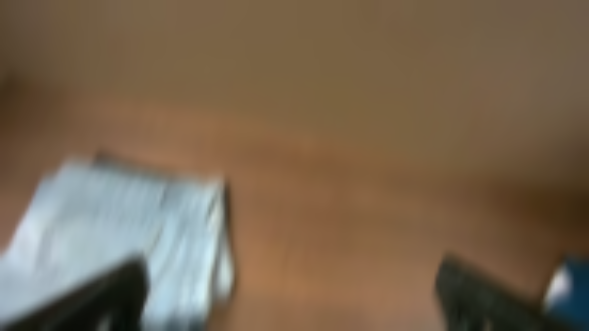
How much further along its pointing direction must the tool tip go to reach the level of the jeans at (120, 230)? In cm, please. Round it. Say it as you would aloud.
Twenty-seven centimetres
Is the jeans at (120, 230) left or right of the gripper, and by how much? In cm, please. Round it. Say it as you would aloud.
Left: twenty-five centimetres
